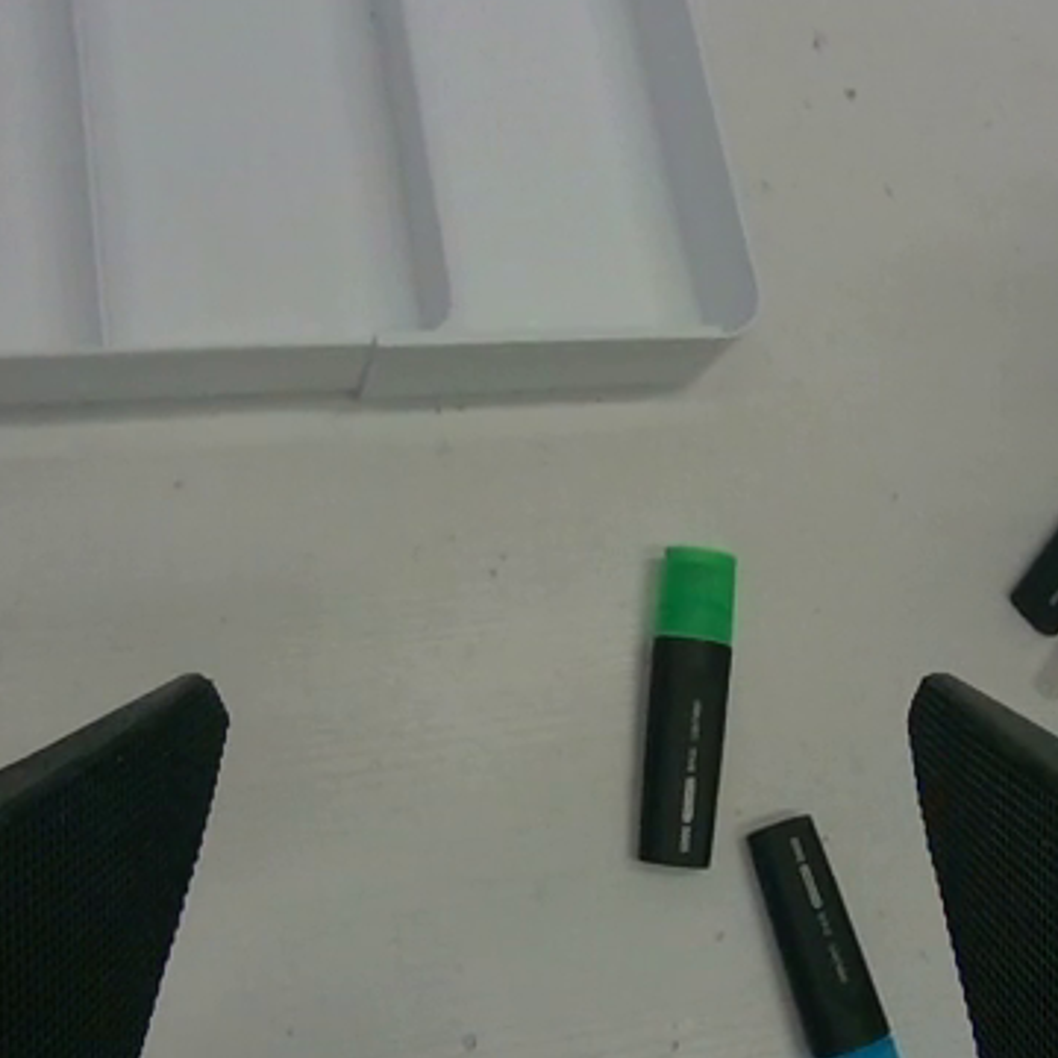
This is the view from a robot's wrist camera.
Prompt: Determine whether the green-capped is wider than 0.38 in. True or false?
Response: True.

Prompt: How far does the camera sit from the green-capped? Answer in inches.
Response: About 15.2 in.

